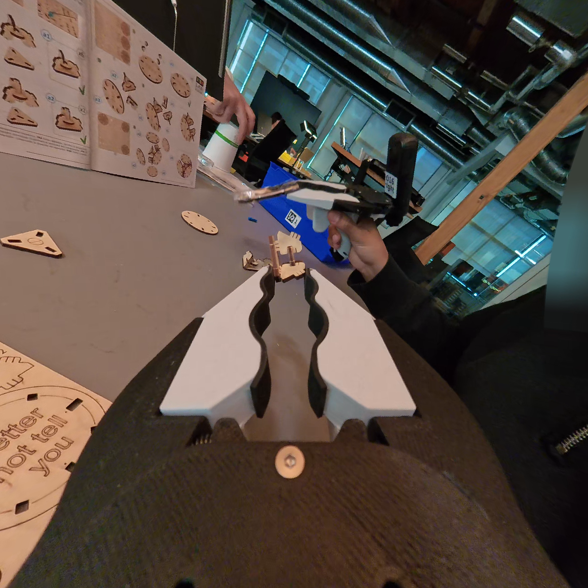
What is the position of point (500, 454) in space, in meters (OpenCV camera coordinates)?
(0.179, 0.139, 0.214)

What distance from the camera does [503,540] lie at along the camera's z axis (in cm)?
4.1

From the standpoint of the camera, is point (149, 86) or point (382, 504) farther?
point (149, 86)

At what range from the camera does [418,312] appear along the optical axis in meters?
0.408

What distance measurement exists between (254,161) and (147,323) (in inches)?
99.75

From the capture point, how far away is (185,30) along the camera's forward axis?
0.361 meters

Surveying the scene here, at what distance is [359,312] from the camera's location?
3.87 inches

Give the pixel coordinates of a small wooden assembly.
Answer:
(284, 254)

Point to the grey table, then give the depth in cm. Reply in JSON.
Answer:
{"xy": [127, 286], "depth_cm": 19.7}

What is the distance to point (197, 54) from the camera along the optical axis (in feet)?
1.284

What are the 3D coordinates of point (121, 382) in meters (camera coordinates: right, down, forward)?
(-0.099, 0.051, 0.142)

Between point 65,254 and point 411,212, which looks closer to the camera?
point 65,254

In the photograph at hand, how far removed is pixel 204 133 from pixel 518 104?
3729 millimetres

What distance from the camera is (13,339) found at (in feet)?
0.417

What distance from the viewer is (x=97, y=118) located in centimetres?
28.2

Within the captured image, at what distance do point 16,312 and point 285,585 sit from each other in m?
0.186

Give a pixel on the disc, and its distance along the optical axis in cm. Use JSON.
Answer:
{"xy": [199, 222], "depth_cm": 35.7}

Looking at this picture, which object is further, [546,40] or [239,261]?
[546,40]

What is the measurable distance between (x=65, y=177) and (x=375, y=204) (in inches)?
14.45

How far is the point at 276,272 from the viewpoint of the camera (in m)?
0.138
